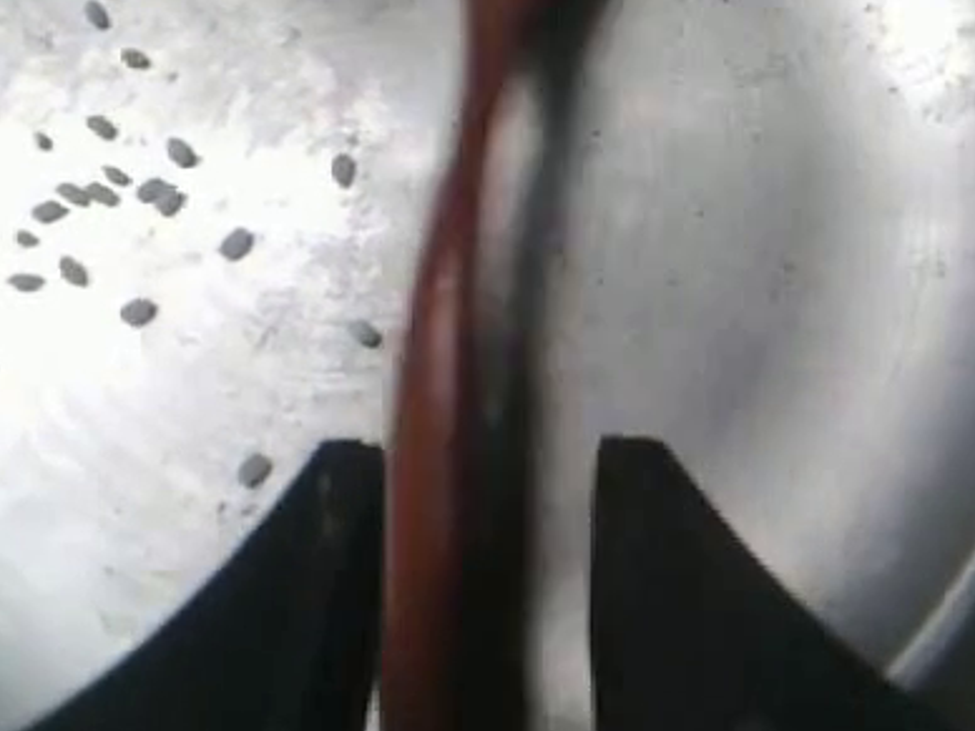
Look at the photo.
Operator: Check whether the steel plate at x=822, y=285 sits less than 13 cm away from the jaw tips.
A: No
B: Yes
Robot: B
